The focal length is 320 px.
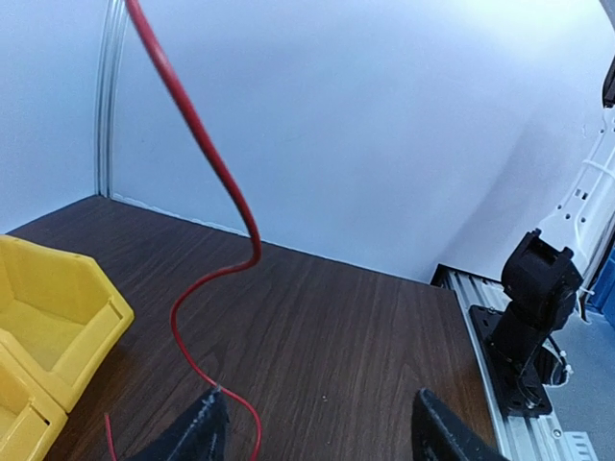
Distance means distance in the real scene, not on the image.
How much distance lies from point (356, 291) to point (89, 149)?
59.1 centimetres

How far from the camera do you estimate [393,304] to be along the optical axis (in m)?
0.42

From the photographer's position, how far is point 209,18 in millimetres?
450

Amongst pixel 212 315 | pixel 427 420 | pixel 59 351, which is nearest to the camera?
pixel 427 420

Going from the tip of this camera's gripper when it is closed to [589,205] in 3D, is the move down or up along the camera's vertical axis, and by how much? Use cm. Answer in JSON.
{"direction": "up", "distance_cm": 8.9}

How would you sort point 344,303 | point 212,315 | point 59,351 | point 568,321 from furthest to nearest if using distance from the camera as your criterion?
point 568,321 > point 344,303 > point 212,315 > point 59,351

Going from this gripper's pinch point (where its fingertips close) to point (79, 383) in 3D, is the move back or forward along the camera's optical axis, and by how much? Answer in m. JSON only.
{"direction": "forward", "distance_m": 0.080}

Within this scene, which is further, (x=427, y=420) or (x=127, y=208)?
(x=127, y=208)

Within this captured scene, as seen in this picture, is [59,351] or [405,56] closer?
[59,351]

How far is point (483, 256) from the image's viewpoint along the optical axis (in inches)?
20.38

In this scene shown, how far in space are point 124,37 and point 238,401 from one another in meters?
0.67

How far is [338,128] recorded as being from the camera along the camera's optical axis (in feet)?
1.59

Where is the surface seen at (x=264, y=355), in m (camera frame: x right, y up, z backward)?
(-0.048, -0.110, -0.293)

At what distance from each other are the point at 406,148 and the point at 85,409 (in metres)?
0.51

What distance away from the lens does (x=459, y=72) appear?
1.359 feet

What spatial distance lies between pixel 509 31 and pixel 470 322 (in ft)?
1.47

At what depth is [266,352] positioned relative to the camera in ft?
0.98

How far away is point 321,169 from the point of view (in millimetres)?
514

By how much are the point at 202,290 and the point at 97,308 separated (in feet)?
0.44

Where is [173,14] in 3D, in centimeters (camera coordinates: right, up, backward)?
(-26.0, 41.3, -45.5)

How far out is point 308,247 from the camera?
1.856 feet

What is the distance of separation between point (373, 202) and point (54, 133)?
1.942 feet

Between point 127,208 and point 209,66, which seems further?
point 127,208

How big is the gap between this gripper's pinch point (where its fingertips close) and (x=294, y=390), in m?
0.19

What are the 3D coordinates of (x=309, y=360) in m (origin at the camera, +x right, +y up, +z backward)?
(-0.005, -0.117, -0.300)

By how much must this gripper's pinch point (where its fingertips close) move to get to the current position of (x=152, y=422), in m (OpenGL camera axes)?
(-0.125, -0.085, -0.105)

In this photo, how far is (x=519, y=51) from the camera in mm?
376
